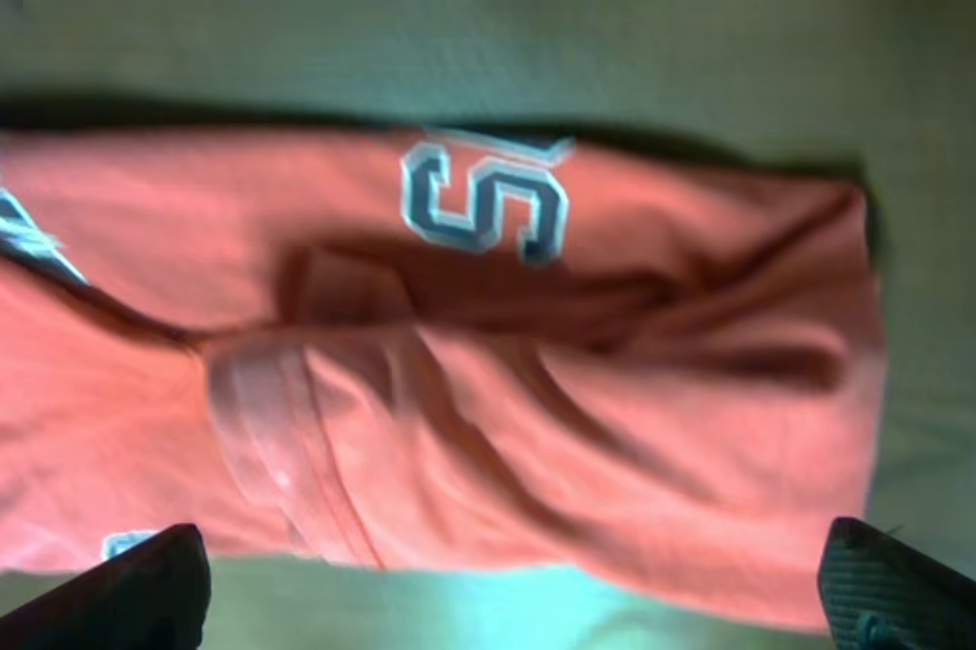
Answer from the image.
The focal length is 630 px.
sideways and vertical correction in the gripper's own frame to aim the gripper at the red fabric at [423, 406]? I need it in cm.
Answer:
2.5 cm left, then 2.0 cm down.
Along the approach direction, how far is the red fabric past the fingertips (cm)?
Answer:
Approx. 8.4 cm.
